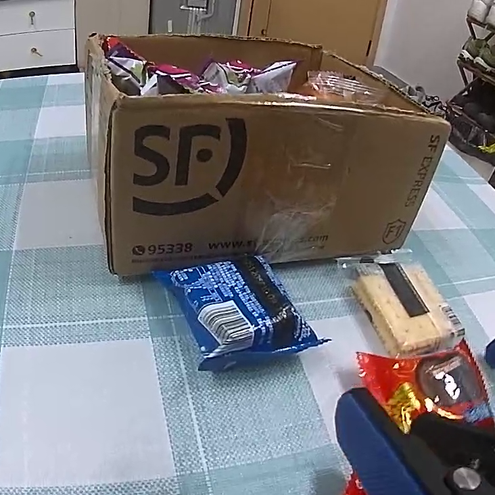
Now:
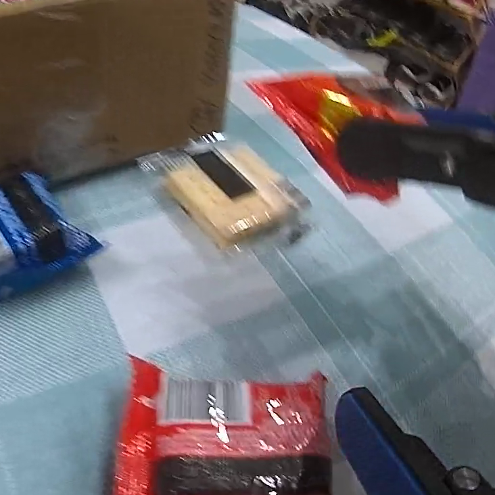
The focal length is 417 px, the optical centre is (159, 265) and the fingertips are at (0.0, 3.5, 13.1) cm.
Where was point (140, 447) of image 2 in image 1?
out of view
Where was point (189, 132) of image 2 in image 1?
[380, 243]
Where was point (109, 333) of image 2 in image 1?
[317, 419]
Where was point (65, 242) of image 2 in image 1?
[295, 333]
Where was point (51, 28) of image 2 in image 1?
[316, 130]
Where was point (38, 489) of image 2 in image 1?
out of view
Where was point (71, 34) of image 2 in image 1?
[328, 140]
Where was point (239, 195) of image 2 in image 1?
[416, 314]
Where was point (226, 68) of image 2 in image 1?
[423, 194]
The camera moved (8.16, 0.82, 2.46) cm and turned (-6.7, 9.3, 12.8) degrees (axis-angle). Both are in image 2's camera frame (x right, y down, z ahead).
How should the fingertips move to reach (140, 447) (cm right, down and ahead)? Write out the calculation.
Match in image 1: out of view, so can't triangulate
Depth ≈ 13.3 cm
Right of the camera ≈ -0.6 cm
Down from the camera ≈ 6.2 cm
Offset = (right, down, depth) - fingertips = (-0.6, 6.2, 13.3) - (0.0, 3.5, 13.1) = (-0.6, 2.7, 0.2) cm
Is that point where the fingertips would close? no
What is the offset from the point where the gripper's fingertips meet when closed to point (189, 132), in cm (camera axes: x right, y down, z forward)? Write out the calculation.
Match in image 1: (380, 243)
Lens distortion: too large to triangulate
Depth ≈ 25.8 cm
Right of the camera ≈ 1.9 cm
Down from the camera ≈ -8.6 cm
Offset = (right, down, depth) - fingertips = (1.9, -8.6, 25.8) - (0.0, 3.5, 13.1) = (1.9, -12.1, 12.7) cm
Is that point where the fingertips would close? no
